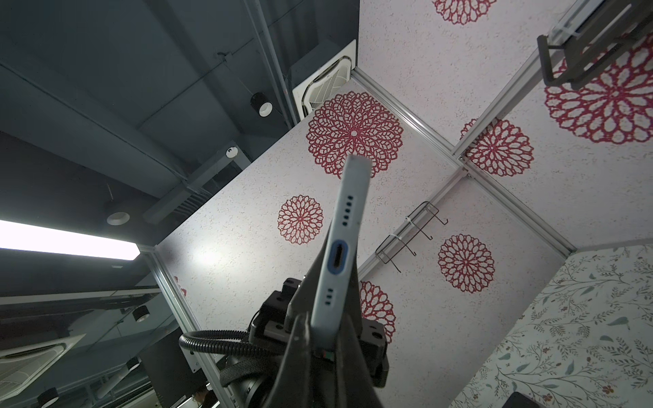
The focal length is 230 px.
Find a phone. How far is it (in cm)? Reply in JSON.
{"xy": [338, 259], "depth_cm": 8.1}
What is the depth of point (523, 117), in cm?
57.8
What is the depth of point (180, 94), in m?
2.59
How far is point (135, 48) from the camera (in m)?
2.06
